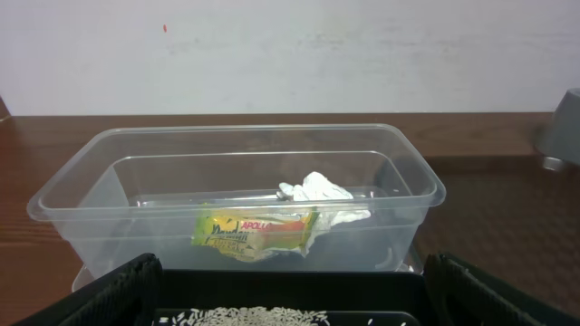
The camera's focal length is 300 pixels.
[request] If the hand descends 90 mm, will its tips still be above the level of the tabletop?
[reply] yep
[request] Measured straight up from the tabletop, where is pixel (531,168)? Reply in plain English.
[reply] It's 0 mm up.
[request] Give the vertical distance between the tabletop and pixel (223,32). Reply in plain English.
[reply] Its height is 159 mm.
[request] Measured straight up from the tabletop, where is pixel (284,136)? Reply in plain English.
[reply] Its height is 93 mm.
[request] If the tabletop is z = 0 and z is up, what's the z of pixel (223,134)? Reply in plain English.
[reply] Its height is 99 mm.
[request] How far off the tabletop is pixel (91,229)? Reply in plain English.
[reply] Its height is 87 mm.
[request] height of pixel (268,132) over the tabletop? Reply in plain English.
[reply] Its height is 99 mm.
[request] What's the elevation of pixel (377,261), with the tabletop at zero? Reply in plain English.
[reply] It's 21 mm up.
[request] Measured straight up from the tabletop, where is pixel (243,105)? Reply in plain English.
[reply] It's 19 mm up.
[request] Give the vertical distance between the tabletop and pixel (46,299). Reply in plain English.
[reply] Its height is 0 mm.
